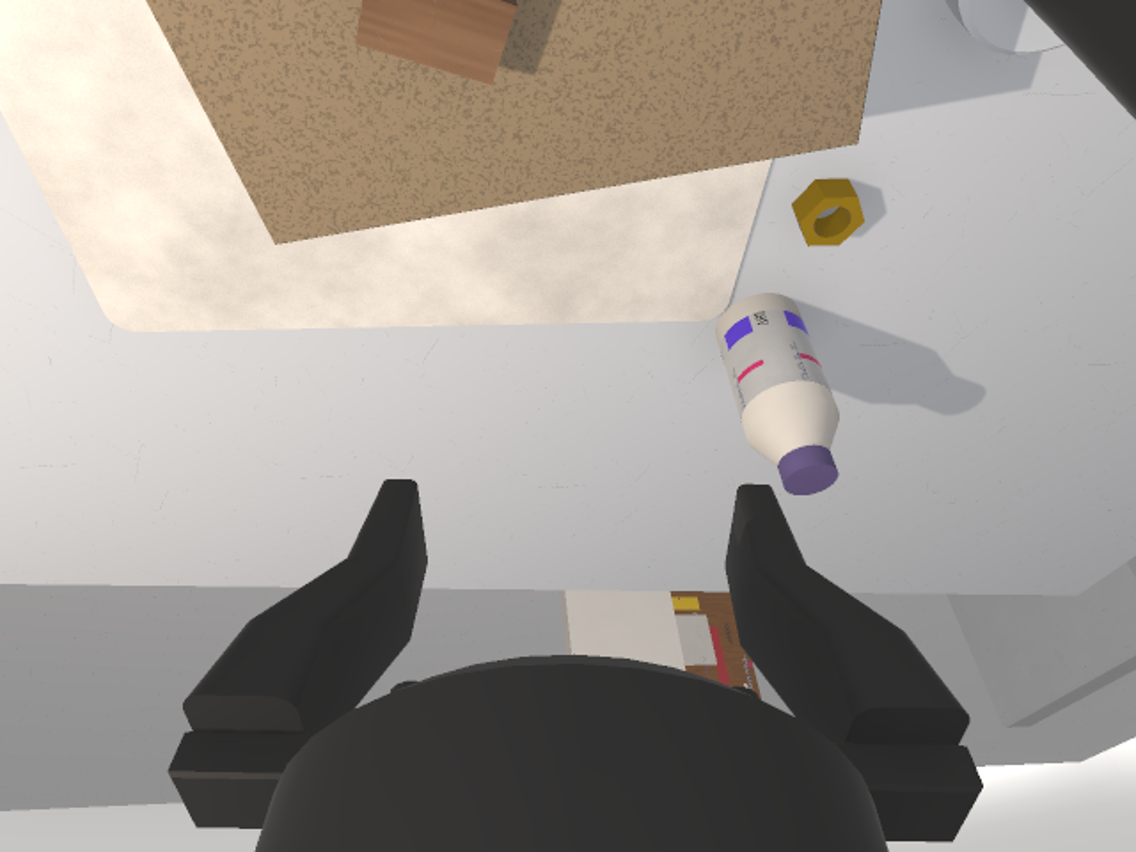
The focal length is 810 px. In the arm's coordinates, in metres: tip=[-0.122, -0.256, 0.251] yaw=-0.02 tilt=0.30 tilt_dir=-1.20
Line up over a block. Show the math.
Block: pixel (439, 32)
Spot straight below the gripper: (512, 6)
Error right in the picture ≈ -0.023 m
Error up in the picture ≈ 0.000 m
Picture right, in the arm's axes = (cos(yaw), sin(yaw)) = (cos(-0.02), sin(-0.02)) = (1.000, -0.020)
Picture up, in the arm's axes = (-sin(yaw), cos(yaw)) = (0.020, 1.000)
Move = error right × picture right + error up × picture up = -0.023 × (1.000, -0.020) + 0.000 × (0.020, 1.000) = (-0.023, 0.000) m
Goal = tip + move = (-0.122, -0.256) + (-0.023, 0.000) = (-0.145, -0.256) m
Distance to move = √((-0.023)² + 0.000²) = 0.023 m
Lined up already (within 0.02 m)? 0.023 ≥ 0.02, so no
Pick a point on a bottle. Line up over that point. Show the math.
Bottle: pixel (780, 389)
Spot straight below the gripper: (512, 6)
Error right in the picture ≈ 0.138 m
Error up in the picture ≈ -0.228 m
Picture right, in the arm's axes = (cos(yaw), sin(yaw)) = (cos(-0.02), sin(-0.02)) = (1.000, -0.020)
Picture up, in the arm's axes = (-sin(yaw), cos(yaw)) = (0.020, 1.000)
Move = error right × picture right + error up × picture up = 0.138 × (1.000, -0.020) + (-0.228) × (0.020, 1.000) = (0.133, -0.231) m
Goal = tip + move = (-0.122, -0.256) + (0.133, -0.231) = (0.011, -0.487) m
Distance to move = √(0.133² + (-0.231)²) = 0.267 m
Lined up already (within 0.02 m)? 0.267 ≥ 0.02, so no
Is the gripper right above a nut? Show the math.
Nut: pixel (835, 220)
Spot straight below the gripper: (512, 6)
Error right in the picture ≈ 0.176 m
Error up in the picture ≈ -0.169 m
Picture right, in the arm's axes = (cos(yaw), sin(yaw)) = (cos(-0.02), sin(-0.02)) = (1.000, -0.020)
Picture up, in the arm's axes = (-sin(yaw), cos(yaw)) = (0.020, 1.000)
Move = error right × picture right + error up × picture up = 0.176 × (1.000, -0.020) + (-0.169) × (0.020, 1.000) = (0.173, -0.173) m
Goal = tip + move = (-0.122, -0.256) + (0.173, -0.173) = (0.051, -0.429) m
Distance to move = √(0.173² + (-0.173)²) = 0.245 m
Lined up (within 0.02 m)? 0.245 ≥ 0.02, so no
